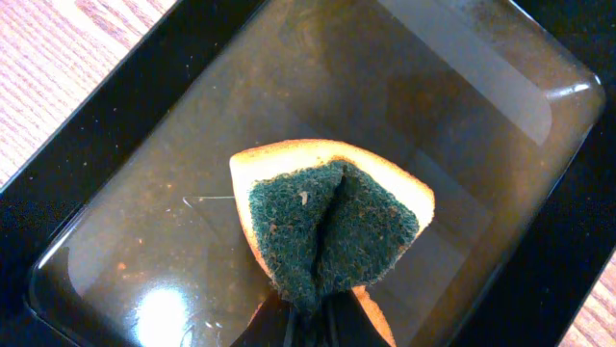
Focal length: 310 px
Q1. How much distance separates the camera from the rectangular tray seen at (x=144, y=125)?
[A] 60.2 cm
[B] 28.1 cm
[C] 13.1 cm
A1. [C] 13.1 cm

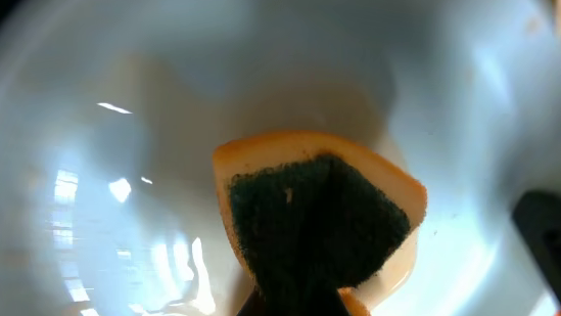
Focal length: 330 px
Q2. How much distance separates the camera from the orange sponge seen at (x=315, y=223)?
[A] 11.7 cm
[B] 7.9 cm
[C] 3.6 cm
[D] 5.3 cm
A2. [B] 7.9 cm

